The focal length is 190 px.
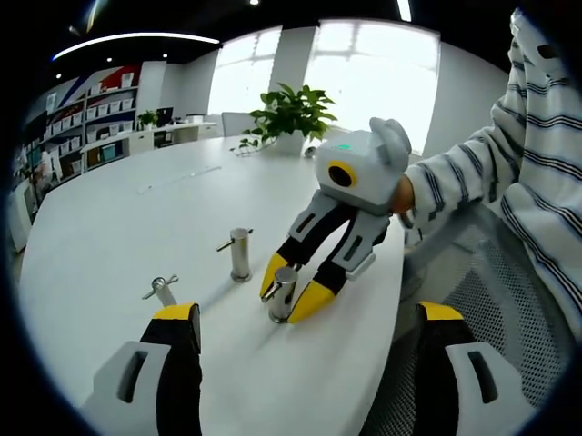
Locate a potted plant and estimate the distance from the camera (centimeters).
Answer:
[293,110], 76.4 centimeters

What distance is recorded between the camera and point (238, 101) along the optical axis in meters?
2.916

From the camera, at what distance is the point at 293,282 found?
0.152 metres

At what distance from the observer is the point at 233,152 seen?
31.10 inches

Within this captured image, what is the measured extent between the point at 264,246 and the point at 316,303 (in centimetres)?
15.0

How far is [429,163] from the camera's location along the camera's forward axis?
212mm

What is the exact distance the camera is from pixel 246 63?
2524 millimetres

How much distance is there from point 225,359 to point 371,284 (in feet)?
0.681

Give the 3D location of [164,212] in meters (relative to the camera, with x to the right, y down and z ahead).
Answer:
(-0.275, -0.020, 0.307)

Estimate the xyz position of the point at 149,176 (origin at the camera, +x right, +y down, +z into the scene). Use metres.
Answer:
(-0.478, -0.142, 0.443)

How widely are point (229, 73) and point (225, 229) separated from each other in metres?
4.075

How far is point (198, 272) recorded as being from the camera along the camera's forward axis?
0.214 metres

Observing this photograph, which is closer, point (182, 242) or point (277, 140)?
point (182, 242)

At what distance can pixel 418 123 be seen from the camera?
5.981ft

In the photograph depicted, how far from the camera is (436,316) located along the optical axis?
0.078m

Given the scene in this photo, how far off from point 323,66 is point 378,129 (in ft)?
9.195

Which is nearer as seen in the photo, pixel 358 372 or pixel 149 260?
pixel 358 372

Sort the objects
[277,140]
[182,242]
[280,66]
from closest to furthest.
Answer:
[182,242], [277,140], [280,66]
